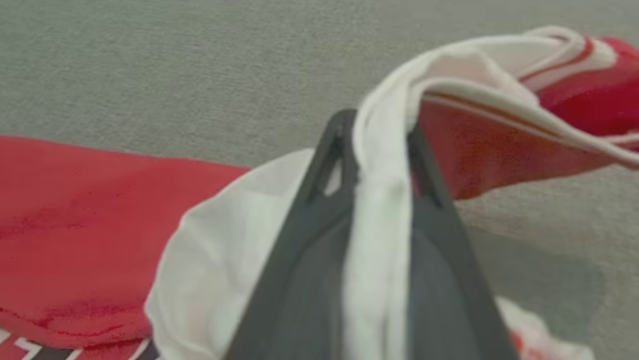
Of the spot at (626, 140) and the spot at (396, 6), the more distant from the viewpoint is the spot at (396, 6).
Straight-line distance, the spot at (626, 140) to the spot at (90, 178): 20.0 centimetres.
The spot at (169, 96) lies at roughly 27.5 centimetres from the camera.
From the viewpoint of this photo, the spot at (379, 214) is 7.9 centimetres away.
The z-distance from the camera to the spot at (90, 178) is 23.3 centimetres.
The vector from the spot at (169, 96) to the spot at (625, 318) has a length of 22.2 centimetres.
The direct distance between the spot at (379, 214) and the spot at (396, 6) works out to 26.5 centimetres.
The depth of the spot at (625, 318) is 19.0 centimetres.
